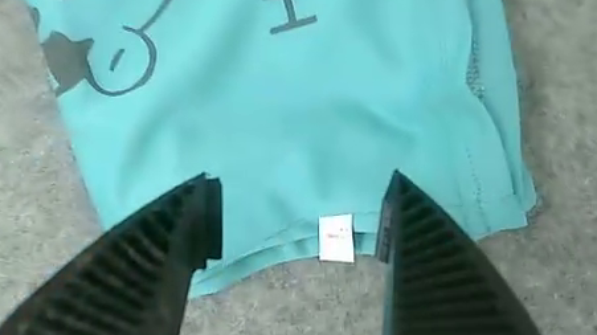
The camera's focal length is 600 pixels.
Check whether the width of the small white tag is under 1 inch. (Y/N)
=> Y
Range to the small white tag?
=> 8.9 inches
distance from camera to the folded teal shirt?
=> 8.9 inches
